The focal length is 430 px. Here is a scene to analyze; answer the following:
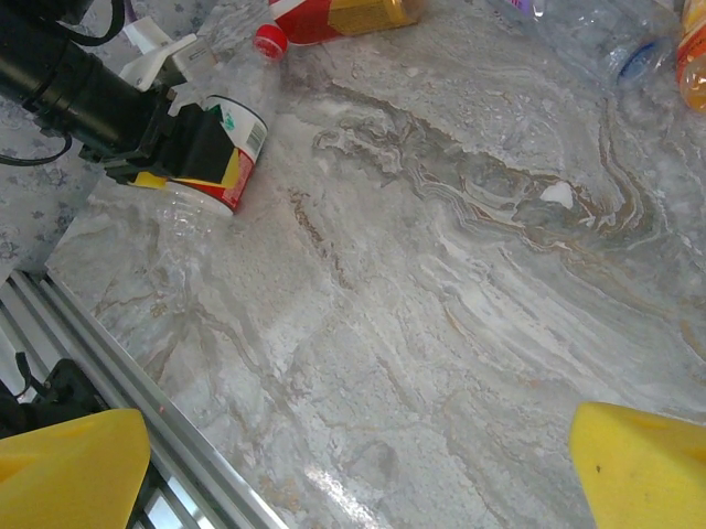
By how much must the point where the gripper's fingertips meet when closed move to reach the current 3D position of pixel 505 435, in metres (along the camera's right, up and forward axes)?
(0.089, -0.067, 0.162)

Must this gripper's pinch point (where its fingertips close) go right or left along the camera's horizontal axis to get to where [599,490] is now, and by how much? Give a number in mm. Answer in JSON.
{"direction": "right", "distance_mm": 48}

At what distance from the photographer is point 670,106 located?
0.278m

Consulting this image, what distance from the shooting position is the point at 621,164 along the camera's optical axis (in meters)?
0.279

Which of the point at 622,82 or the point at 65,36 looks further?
the point at 622,82

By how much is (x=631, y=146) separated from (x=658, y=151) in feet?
0.051

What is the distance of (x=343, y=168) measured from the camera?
38.2 centimetres

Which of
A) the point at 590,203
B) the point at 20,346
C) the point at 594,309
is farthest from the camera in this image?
the point at 20,346

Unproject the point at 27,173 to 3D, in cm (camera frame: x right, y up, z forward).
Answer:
(-41.9, 11.7, 54.5)

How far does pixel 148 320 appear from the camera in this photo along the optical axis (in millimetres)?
427

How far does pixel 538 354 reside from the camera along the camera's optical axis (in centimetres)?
26.3

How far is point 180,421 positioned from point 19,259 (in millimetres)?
395

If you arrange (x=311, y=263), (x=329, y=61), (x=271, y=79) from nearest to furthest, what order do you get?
(x=311, y=263) < (x=329, y=61) < (x=271, y=79)

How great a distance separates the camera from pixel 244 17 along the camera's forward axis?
1.770 feet

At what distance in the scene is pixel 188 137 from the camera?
0.333 meters

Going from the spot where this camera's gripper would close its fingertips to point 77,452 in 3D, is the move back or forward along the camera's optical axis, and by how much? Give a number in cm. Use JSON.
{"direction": "back", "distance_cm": 2.1}

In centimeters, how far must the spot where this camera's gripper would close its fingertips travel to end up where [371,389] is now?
21.5

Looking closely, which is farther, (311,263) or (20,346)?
(20,346)

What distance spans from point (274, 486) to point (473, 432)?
5.93 inches

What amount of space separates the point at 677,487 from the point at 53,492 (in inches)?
3.79

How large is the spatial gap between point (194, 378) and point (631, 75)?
41.3 cm

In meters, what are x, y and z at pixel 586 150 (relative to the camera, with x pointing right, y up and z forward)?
(0.159, 0.079, 0.293)

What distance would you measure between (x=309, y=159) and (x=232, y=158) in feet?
0.243

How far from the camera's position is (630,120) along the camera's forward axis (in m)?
0.286

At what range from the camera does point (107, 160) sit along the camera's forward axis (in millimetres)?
328

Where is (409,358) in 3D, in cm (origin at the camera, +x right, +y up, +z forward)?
(3.8, -6.5, 29.8)
